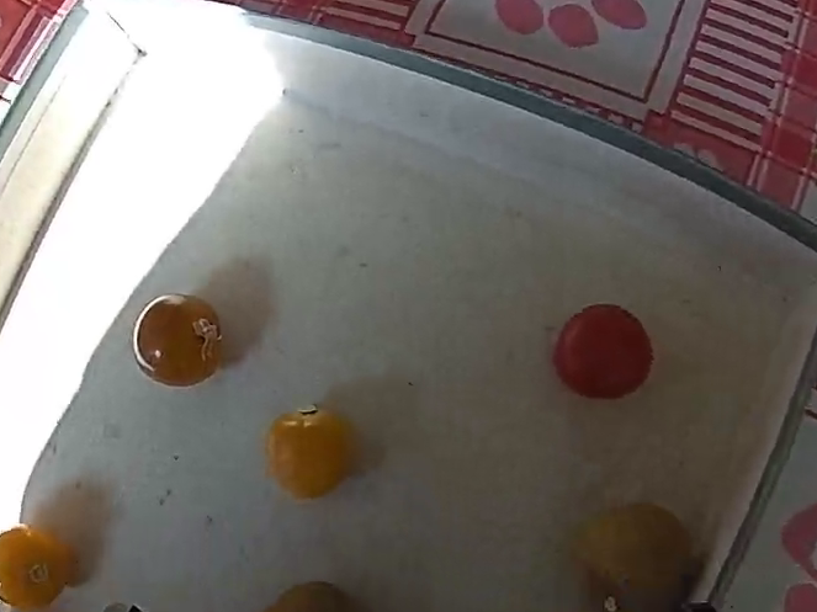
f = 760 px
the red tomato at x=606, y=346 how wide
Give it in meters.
0.022 meters
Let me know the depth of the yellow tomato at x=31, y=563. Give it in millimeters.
177 millimeters
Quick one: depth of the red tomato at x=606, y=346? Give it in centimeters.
15.9 centimeters
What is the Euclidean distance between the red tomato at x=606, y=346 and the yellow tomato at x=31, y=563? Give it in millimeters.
150 millimeters
